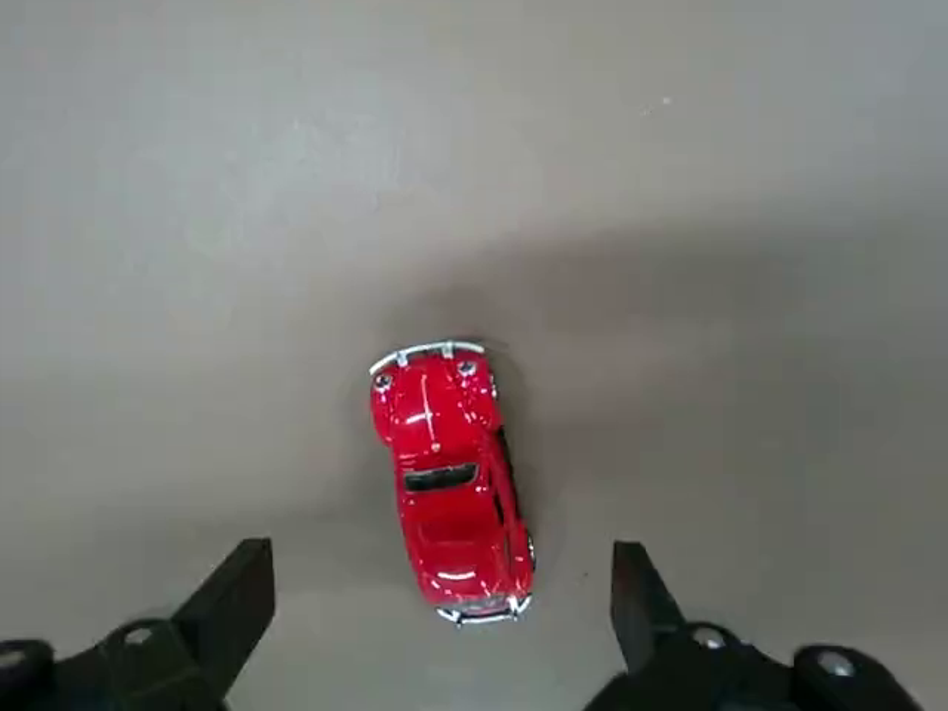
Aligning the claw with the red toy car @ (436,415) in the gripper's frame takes 0.6 cm to the left and 2.7 cm up.
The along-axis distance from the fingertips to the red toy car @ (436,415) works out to 4.7 cm.
